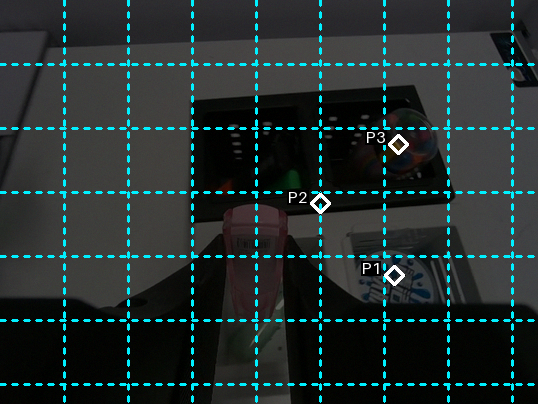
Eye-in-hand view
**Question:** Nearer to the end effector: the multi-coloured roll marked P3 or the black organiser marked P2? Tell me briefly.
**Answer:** That's the black organiser.

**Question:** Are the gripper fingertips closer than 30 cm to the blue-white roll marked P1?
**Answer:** yes

